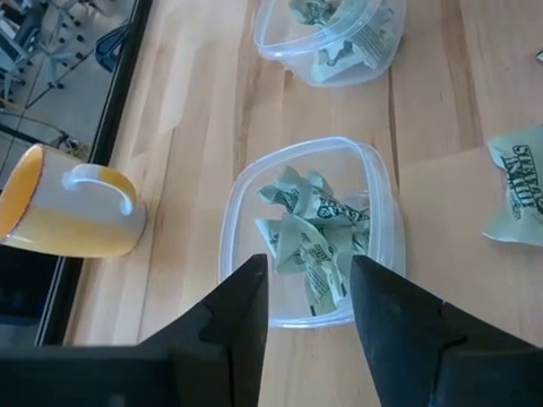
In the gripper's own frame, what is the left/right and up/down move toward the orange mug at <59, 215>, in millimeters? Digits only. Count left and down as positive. [+179, +47]
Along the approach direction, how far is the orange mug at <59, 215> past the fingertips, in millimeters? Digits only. 165
